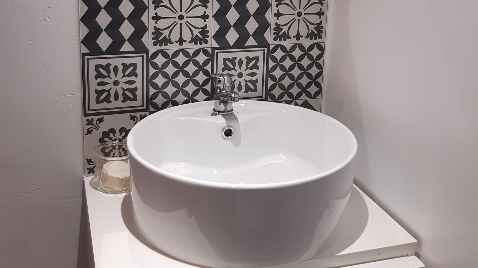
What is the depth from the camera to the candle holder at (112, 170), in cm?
128.8
